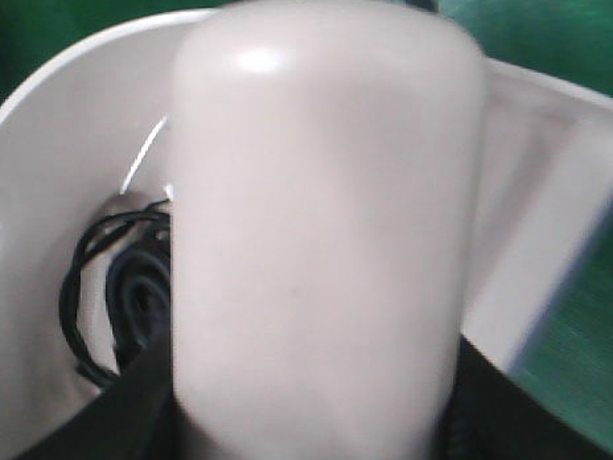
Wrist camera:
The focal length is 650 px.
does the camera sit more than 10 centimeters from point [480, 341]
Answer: yes
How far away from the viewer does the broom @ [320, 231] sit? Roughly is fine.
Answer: about 8 centimeters
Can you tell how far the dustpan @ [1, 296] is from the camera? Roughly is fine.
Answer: about 23 centimeters
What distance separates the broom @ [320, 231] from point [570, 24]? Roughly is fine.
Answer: about 14 centimeters
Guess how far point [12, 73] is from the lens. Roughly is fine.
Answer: about 27 centimeters
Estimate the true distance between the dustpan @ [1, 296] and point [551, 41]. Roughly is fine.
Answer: about 20 centimeters
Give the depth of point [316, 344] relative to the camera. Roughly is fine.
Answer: about 9 centimeters
